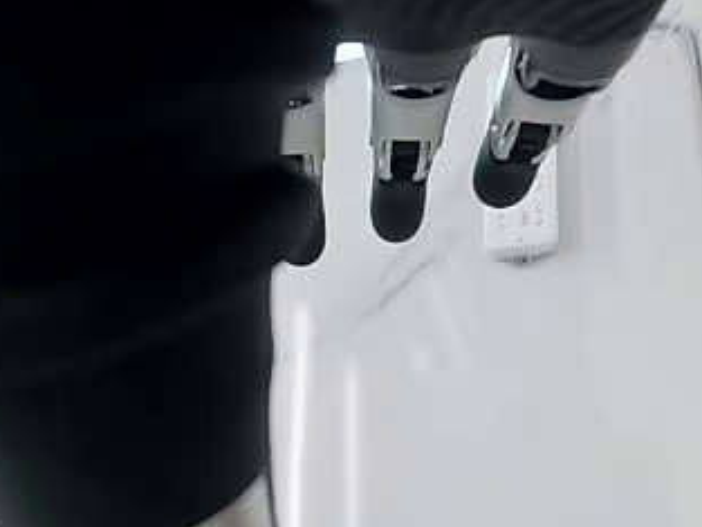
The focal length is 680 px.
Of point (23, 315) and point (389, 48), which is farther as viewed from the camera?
point (389, 48)

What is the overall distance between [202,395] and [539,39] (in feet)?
0.240

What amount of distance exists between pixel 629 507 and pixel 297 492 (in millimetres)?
318

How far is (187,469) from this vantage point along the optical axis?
0.193 feet

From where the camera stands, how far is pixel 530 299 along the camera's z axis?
719 mm

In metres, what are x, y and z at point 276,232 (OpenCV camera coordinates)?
(-0.007, -0.003, 0.062)

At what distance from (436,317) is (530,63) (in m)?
0.624

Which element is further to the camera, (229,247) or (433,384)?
(433,384)

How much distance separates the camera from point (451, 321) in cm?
73.5

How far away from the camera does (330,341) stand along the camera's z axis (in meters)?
0.771

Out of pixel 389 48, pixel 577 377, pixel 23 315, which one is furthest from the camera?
pixel 577 377

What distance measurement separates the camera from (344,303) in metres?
0.792

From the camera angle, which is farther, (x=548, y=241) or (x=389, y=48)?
(x=548, y=241)

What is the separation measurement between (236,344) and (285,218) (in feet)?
0.040

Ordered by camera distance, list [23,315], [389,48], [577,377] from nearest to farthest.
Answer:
1. [23,315]
2. [389,48]
3. [577,377]

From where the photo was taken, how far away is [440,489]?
2.123ft

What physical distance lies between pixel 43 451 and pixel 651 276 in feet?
2.327

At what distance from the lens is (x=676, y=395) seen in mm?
627

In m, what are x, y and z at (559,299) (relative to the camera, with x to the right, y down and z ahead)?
(0.208, 0.039, 0.709)

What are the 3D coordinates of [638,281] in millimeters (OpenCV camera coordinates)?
(275, 21, 692)

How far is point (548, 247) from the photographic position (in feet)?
2.421

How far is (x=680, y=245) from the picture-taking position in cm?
69.7
